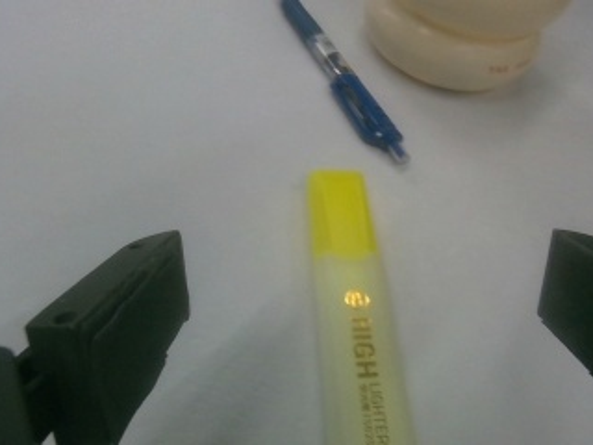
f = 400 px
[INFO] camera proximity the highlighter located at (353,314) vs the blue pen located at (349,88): the highlighter
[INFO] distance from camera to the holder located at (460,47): 8 inches
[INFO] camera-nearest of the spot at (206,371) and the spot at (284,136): the spot at (206,371)
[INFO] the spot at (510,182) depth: 7 inches
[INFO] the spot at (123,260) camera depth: 3 inches
